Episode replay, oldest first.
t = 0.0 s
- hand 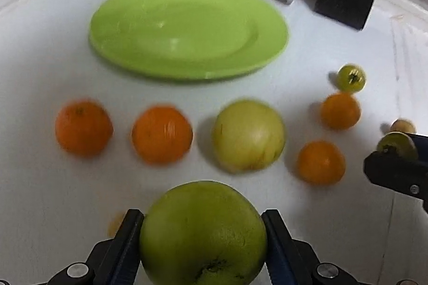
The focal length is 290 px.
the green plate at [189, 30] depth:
30.7 centimeters.
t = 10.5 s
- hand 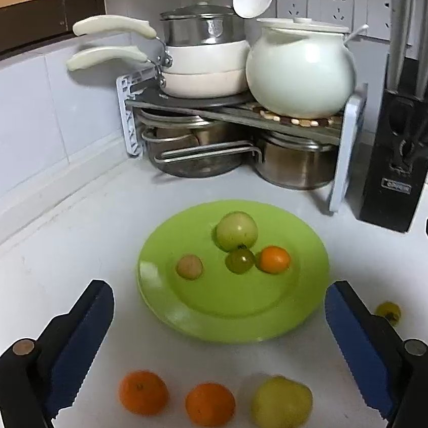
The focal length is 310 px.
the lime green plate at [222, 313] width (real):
21.9 centimeters.
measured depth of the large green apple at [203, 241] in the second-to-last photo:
9.4 centimeters.
